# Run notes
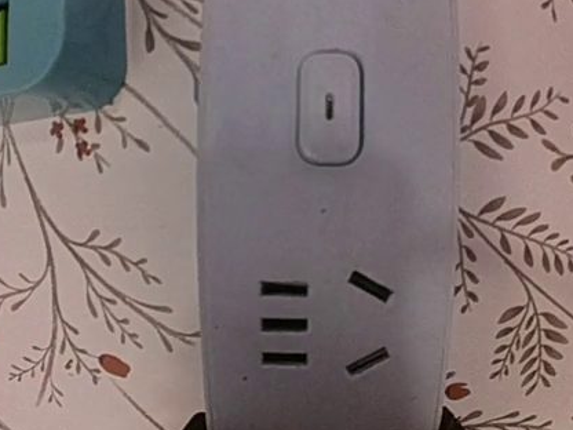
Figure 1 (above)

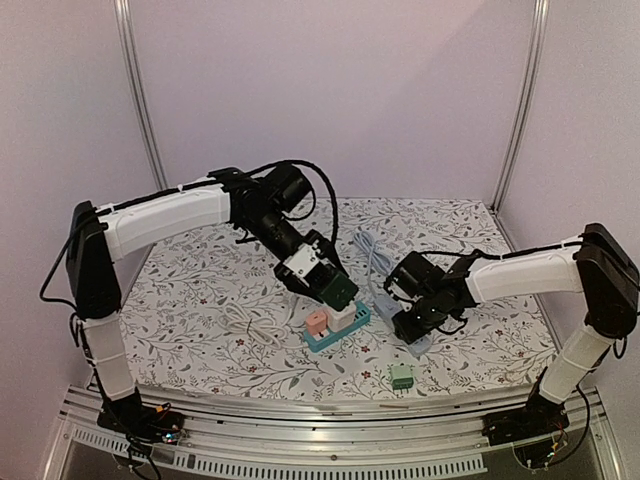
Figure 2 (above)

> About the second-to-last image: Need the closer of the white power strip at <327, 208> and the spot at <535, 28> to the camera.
The white power strip at <327, 208> sits closer.
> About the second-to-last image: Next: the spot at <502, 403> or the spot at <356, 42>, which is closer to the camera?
The spot at <356, 42> is the nearer one.
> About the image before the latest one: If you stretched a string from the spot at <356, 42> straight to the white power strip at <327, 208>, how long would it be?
About 2.4 cm, straight-line.
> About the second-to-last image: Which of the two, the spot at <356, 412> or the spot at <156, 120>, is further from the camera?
Farther: the spot at <156, 120>
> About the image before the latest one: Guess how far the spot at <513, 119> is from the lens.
Somewhere near 10.1 cm.
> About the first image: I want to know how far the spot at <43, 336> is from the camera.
About 10.9 cm.
